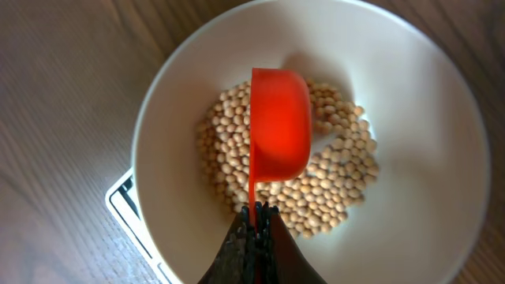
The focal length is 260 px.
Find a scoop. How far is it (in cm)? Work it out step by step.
Position in the image: (279, 149)
Edge pixels: (250, 147), (309, 148)
Apparent size = sqrt((309 - 250)^2 + (148 - 147)^2) = 59 px
True size: about 2.8 cm
Distance = focal length * true size / apparent size = 260 * 2.8 / 59 = 12.3 cm
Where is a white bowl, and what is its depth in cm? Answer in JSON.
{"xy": [404, 240], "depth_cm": 13.8}
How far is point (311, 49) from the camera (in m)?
0.157
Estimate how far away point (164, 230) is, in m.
0.139
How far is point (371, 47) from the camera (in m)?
0.136
